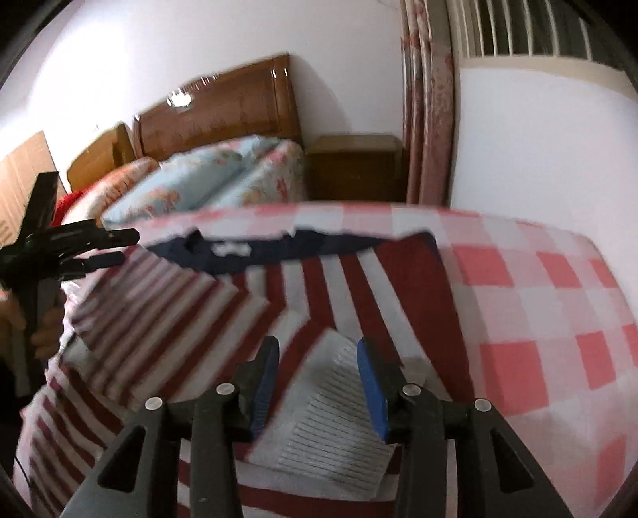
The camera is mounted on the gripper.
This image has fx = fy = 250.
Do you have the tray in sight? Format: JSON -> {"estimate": false}
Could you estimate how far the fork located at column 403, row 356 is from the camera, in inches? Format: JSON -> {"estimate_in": null}
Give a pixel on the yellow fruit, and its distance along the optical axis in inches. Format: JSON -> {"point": null, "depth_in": null}
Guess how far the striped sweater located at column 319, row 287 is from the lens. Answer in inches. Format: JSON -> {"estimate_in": 7.2}
